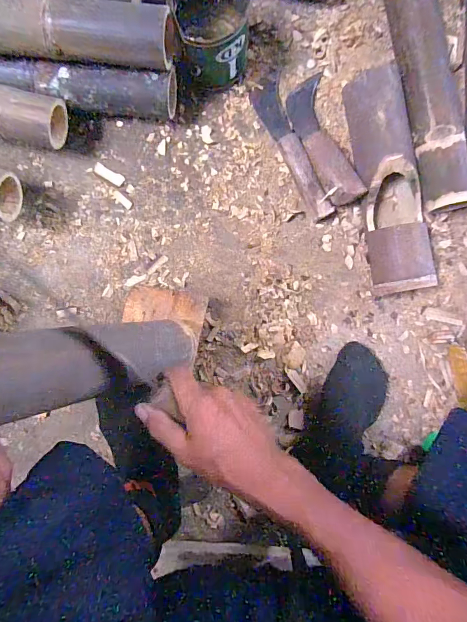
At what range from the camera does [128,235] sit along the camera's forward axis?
565mm

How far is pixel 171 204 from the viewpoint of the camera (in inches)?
22.24

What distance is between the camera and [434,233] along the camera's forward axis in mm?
569

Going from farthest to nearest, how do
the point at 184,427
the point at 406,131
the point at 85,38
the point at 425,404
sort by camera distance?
the point at 425,404 > the point at 406,131 > the point at 85,38 > the point at 184,427

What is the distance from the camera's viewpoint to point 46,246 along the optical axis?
56.0cm

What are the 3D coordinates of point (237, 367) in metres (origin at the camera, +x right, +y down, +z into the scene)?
(0.005, 0.086, 0.575)

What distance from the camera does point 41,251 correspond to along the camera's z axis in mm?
561

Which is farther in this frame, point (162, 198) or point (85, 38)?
point (162, 198)

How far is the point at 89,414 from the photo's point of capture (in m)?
0.57

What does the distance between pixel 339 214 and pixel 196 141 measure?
24.0 centimetres

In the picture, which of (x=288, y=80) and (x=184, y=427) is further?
(x=288, y=80)

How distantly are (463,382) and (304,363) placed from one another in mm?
233

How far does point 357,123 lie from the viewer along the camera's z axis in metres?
0.54

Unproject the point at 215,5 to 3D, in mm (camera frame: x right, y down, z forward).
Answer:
(-24, -394, 475)

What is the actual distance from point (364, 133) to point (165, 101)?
0.919 ft

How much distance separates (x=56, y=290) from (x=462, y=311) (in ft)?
1.99

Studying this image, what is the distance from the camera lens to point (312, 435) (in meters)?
0.57

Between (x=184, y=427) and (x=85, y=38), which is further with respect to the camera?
(x=85, y=38)

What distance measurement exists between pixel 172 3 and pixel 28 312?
0.47 meters

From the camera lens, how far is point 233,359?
1.885 ft

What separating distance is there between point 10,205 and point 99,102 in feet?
0.62

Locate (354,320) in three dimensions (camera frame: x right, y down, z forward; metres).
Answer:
(0.182, 0.014, 0.581)

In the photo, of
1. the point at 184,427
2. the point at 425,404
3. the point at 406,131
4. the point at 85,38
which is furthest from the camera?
the point at 425,404
